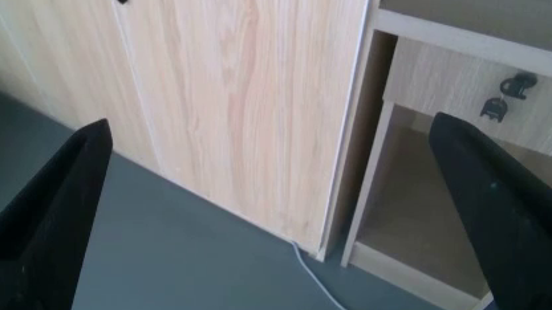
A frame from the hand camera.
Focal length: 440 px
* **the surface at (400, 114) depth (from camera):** 706 mm
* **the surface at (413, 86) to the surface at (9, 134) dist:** 1134 mm
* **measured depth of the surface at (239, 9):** 612 mm
